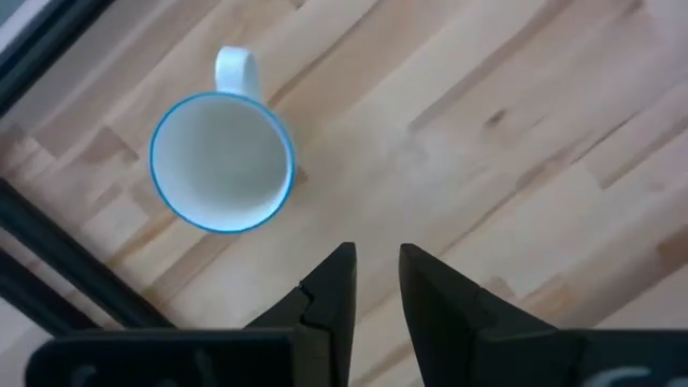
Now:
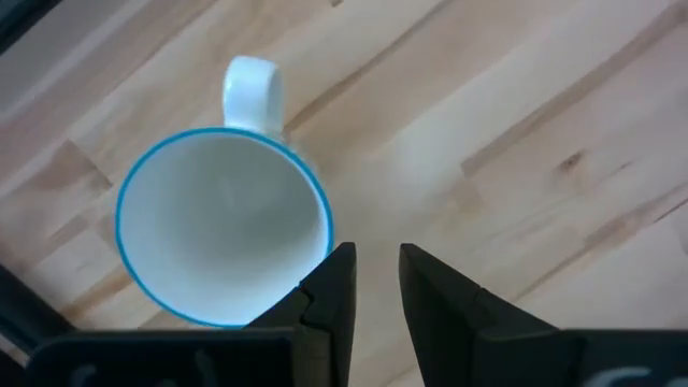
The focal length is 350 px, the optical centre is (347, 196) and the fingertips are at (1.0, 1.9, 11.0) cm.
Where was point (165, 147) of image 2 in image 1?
[175, 111]
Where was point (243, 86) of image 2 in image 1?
[228, 65]
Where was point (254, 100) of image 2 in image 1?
[235, 73]
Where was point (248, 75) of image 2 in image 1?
[231, 57]
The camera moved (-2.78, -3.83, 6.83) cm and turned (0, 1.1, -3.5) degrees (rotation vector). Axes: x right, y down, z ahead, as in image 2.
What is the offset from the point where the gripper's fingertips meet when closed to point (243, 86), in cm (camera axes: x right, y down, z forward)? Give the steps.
Match in image 1: (228, 65)
Lens distortion: small
Corrected for the turn = (228, 65) rotated by (0, -1.1, 3.5) degrees = (229, 57)
Shift in y = 57 - 86 = -29 px
Pixels from centre = 57 - 196 = -139 px
Depth = (focal length · move down - pixels from centre · move ahead) / shift = (350 · (-3.83) - (-139) · 6.83) / (-29) = (-1340.5 - (-949.37)) / (-29) = -391.13 / (-29) = 13.5 cm
Right of the camera = (x - centre x) · depth / focal length = (243 - 347) · 13.5 / 350 = -4.0 cm
Down from the camera = (y - centre y) · depth / focal length = (86 - 196) · 13.5 / 350 = -4.2 cm
Offset = (right, down, depth) - fingertips = (-4.0, -4.2, 13.5) - (1.0, 1.9, 11.0) = (-5.0, -6.1, 2.5) cm
Between the fingers? no
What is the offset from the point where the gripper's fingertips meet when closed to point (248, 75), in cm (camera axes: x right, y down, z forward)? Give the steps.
Match in image 1: (231, 57)
Lens distortion: small
Corrected for the turn = (231, 57) rotated by (0, -1.1, 3.5) degrees = (232, 49)
Shift in y = 49 - 75 = -26 px
Pixels from centre = 49 - 196 = -147 px
Depth = (focal length · move down - pixels from centre · move ahead) / shift = (350 · (-3.83) - (-147) · 6.83) / (-26) = (-1340.5 - (-1004.01)) / (-26) = -336.49 / (-26) = 12.9 cm
Right of the camera = (x - centre x) · depth / focal length = (248 - 347) · 12.9 / 350 = -3.6 cm
Down from the camera = (y - centre y) · depth / focal length = (75 - 196) · 12.9 / 350 = -4.5 cm
Offset = (right, down, depth) - fingertips = (-3.6, -4.5, 12.9) - (1.0, 1.9, 11.0) = (-4.6, -6.4, 1.9) cm
Between the fingers? no
